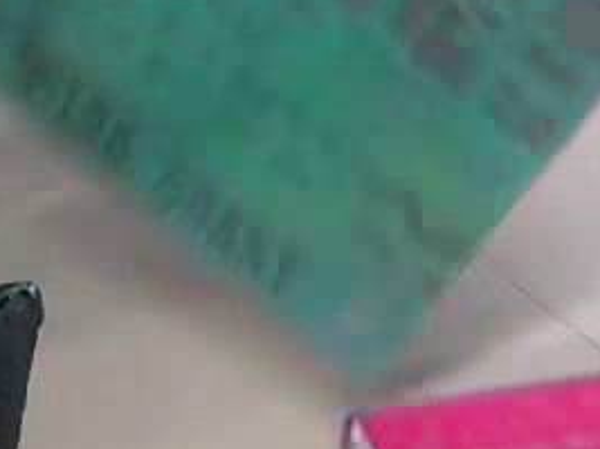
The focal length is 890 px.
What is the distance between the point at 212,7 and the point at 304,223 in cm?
7.5

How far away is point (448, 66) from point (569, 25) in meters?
0.034

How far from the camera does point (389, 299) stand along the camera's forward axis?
11.76 inches

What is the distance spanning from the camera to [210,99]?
28.3 centimetres

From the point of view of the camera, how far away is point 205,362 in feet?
1.013

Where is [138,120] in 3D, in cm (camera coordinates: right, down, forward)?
(-5.5, -3.5, 29.8)

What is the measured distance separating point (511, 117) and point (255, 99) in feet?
0.258

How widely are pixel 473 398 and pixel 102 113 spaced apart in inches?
6.20

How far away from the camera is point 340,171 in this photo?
0.278 m

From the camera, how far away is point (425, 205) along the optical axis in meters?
0.275

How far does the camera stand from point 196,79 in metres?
0.281

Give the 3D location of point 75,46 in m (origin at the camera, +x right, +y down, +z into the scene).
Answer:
(-0.076, -0.060, 0.295)

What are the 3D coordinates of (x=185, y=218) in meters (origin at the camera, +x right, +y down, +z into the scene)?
(-0.041, -0.002, 0.311)

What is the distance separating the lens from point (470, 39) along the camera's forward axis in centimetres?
24.2

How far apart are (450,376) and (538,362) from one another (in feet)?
0.130

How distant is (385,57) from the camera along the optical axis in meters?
0.254

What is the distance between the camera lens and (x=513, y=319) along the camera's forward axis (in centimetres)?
36.1
